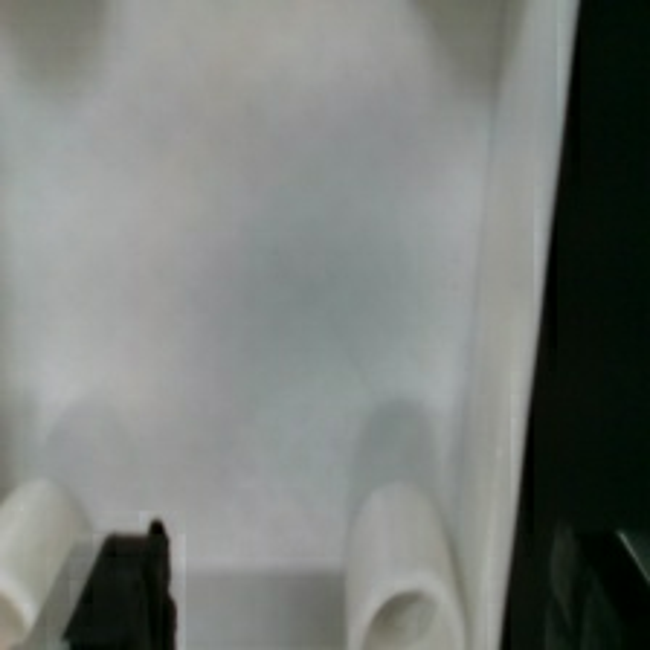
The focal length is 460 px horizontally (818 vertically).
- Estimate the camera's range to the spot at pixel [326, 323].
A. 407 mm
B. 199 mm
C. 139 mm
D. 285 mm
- C.
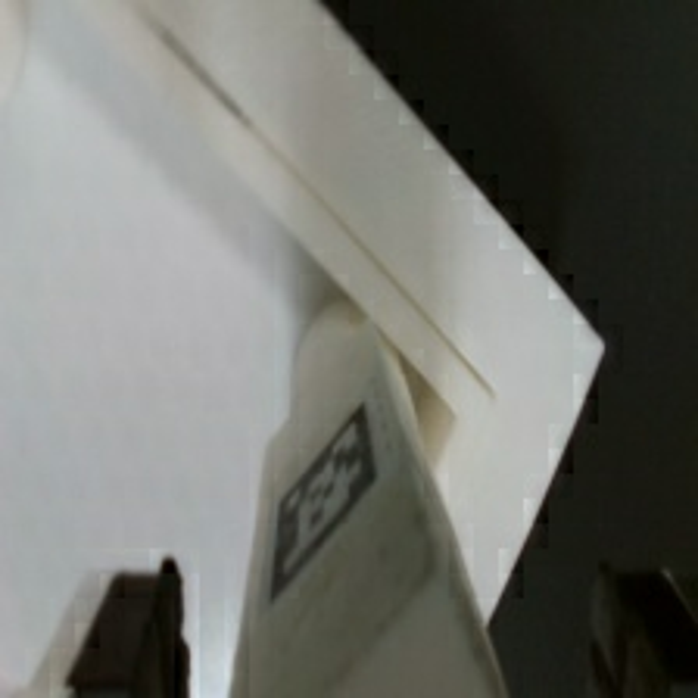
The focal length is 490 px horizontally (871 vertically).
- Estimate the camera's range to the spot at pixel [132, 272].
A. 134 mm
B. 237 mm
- A.
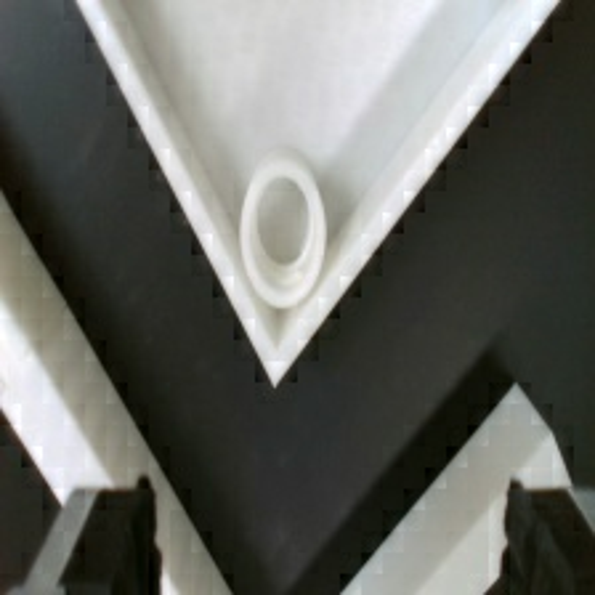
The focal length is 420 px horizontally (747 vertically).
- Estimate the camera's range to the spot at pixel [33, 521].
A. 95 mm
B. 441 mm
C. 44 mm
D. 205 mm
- D.
